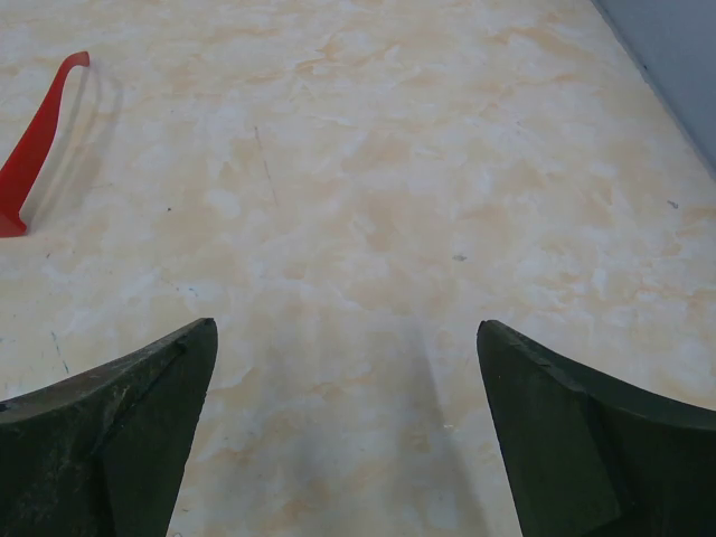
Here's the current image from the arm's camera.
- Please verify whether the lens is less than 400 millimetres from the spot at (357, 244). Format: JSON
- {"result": true}
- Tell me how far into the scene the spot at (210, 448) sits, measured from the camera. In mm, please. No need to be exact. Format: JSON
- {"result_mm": 184}
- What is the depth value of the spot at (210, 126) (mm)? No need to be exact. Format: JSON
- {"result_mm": 277}
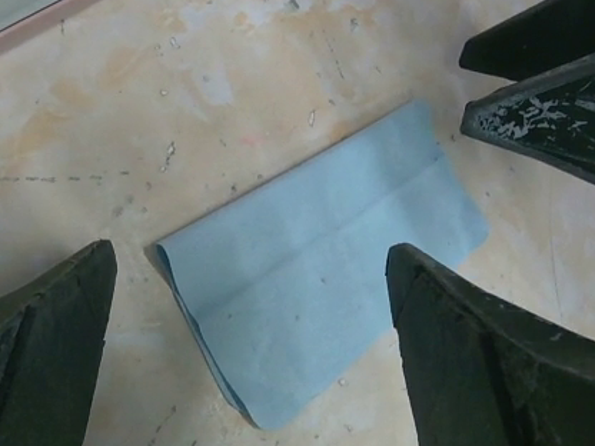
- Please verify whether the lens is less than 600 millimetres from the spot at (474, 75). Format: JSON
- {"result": true}
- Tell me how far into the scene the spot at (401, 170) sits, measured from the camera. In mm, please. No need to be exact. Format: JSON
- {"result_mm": 232}
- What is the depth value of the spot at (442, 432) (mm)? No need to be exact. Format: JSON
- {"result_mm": 111}
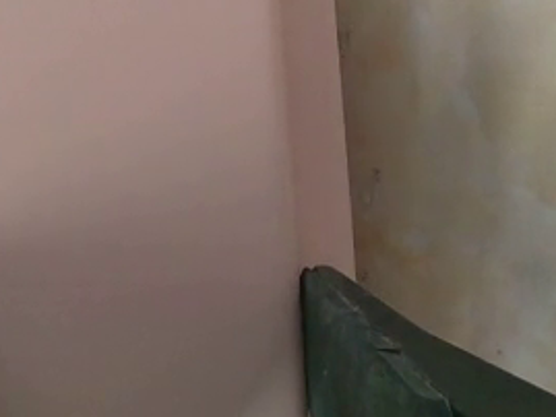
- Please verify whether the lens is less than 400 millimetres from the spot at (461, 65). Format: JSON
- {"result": true}
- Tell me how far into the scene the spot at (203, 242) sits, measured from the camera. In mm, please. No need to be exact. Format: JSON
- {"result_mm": 137}
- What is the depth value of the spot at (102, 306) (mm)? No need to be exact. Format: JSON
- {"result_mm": 134}
